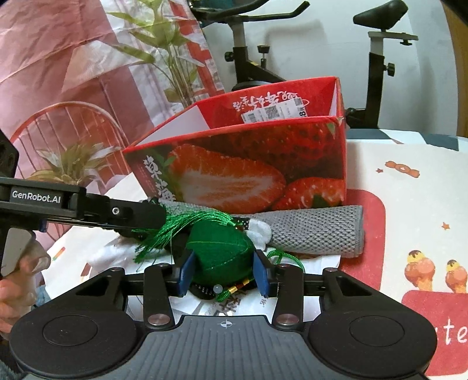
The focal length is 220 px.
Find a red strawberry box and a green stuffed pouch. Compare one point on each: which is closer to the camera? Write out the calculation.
Red strawberry box: at (263, 148), depth ≈ 19.1 cm
Green stuffed pouch: at (223, 250), depth ≈ 14.6 cm
Compare the depths: 14.6 < 19.1
Closer to the camera: green stuffed pouch
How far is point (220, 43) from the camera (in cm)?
100.3
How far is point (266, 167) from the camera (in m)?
0.204
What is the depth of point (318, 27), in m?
0.712
